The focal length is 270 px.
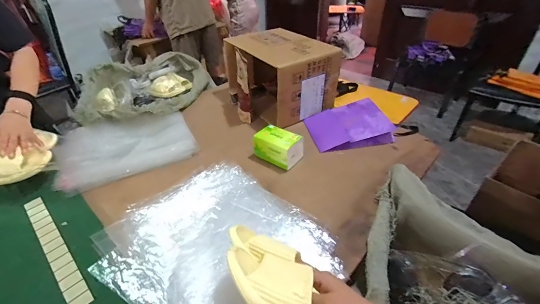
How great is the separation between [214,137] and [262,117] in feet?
0.713

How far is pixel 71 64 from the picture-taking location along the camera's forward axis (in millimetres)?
2005

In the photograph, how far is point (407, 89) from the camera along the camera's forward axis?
2.393 metres

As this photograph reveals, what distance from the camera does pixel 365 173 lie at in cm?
85.6

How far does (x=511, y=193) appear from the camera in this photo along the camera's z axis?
833 mm

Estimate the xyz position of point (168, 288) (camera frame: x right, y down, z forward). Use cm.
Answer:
(-19.5, 26.1, 52.0)

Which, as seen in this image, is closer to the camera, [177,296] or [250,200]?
[177,296]

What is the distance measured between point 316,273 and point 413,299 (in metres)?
0.281

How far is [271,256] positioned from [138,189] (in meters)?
0.504

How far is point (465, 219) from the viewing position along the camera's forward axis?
57.2 cm

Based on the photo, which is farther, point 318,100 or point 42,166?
point 318,100

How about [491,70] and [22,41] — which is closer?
[22,41]

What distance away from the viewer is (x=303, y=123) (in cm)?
97.9

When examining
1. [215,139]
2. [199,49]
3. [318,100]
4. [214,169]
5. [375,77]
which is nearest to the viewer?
[214,169]

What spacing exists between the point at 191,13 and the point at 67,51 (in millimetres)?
1031

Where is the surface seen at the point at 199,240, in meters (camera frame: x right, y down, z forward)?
(-0.158, 0.198, 0.605)

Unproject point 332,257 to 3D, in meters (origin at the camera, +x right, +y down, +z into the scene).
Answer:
(0.134, 0.226, 0.578)

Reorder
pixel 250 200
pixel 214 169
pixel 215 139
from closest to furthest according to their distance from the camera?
1. pixel 250 200
2. pixel 214 169
3. pixel 215 139

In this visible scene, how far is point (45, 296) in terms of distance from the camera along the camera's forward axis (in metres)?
0.520

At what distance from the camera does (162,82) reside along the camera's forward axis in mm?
1156

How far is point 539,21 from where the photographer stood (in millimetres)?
1460

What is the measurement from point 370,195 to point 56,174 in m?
0.851

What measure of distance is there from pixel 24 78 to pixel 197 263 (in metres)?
0.749
